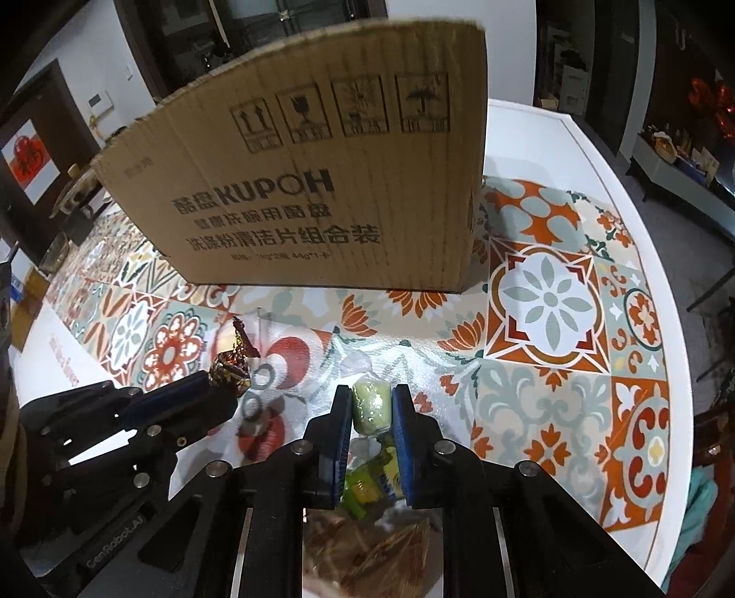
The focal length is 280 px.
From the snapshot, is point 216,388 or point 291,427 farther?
point 291,427

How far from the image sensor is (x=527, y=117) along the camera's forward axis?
0.313 metres

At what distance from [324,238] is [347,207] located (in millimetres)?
27

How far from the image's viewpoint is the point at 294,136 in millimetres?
90

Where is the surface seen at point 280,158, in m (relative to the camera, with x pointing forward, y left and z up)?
(0.099, 0.038, 0.065)

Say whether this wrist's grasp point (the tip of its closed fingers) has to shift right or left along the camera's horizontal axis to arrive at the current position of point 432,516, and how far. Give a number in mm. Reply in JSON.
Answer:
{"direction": "right", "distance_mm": 29}

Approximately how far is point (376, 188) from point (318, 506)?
0.116 metres

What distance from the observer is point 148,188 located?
11.4cm

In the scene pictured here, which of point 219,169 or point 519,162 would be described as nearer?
point 219,169

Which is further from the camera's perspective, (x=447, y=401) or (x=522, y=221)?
(x=522, y=221)

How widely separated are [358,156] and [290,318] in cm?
11.9

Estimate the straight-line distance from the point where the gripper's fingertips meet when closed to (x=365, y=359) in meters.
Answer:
0.035

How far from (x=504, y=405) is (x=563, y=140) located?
0.375 m

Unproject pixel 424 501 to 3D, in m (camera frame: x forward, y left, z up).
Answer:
(0.065, -0.014, -0.050)

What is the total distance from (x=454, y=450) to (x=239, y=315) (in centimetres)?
17.6

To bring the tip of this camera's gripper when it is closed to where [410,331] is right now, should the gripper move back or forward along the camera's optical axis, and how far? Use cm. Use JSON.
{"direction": "forward", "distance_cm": 3.6}

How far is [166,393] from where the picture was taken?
0.322 feet

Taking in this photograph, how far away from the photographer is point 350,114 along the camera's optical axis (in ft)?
0.261

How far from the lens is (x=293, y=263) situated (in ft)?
0.555

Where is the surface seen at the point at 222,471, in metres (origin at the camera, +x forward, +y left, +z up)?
(0.063, 0.042, -0.043)

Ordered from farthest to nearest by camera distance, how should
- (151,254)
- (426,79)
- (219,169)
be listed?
(151,254), (219,169), (426,79)

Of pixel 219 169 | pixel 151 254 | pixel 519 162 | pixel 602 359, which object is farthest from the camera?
pixel 151 254

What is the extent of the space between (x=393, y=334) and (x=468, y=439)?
74 millimetres

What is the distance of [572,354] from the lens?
0.457 feet

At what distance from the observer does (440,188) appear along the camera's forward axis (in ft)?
0.341

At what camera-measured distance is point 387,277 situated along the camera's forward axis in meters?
0.167

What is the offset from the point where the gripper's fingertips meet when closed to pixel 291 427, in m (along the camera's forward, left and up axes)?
(0.018, 0.047, -0.026)
